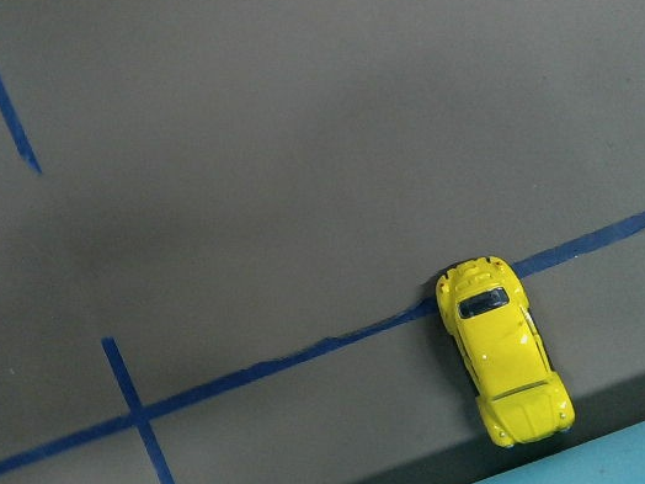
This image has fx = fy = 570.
- the surface at column 617, row 278 distance from the surface at column 376, row 440: 168 millimeters
- the surface at column 511, row 110 distance from the surface at column 329, row 110: 104 millimeters
- the surface at column 59, row 308 distance from the surface at column 436, row 128: 272 millimeters
- the surface at column 376, row 440 camera depth: 347 millimeters
- range to the surface at column 329, row 110: 341 millimeters
- the surface at column 617, row 278 compared to the surface at column 59, row 308, nearer: the surface at column 617, row 278
- depth to the surface at column 440, row 159: 331 millimeters
- the surface at column 511, row 110 distance from lens: 322 millimeters
